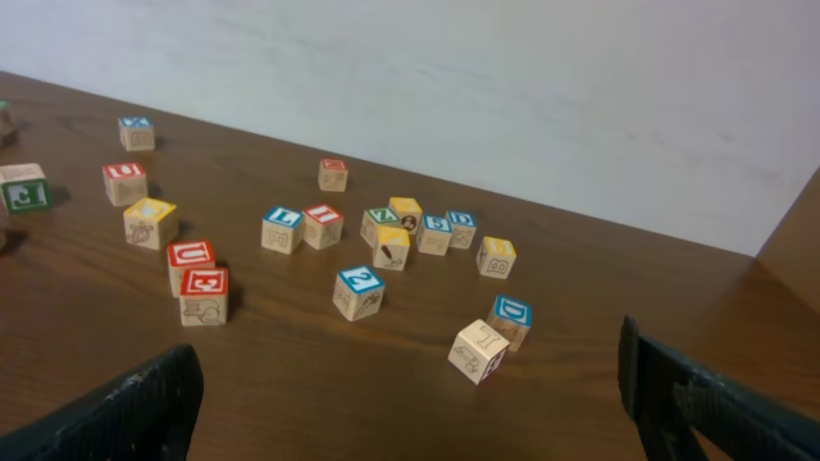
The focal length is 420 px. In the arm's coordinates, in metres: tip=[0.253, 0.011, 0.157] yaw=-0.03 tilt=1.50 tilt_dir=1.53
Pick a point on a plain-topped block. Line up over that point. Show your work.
Plain-topped block: pixel (477, 351)
Going straight down, the gripper lands: below the image
Offset right in the image: about 0.080 m
Offset up in the image: about 0.157 m
Image right, in the arm's axes = (cos(yaw), sin(yaw)) = (cos(-0.03), sin(-0.03)) = (1.000, -0.030)
Image up, in the arm's axes = (-sin(yaw), cos(yaw)) = (0.030, 1.000)
Move = offset right * image right + offset up * image up = 0.080 * (1.000, -0.030) + 0.157 * (0.030, 1.000) = (0.085, 0.155) m
Target = tip + move = (0.253, 0.011) + (0.085, 0.155) = (0.338, 0.166) m
Distance to move = sqrt(0.085^2 + 0.155^2) = 0.177 m
Already lined up (within 0.02 m)? 0.177 >= 0.02, so no
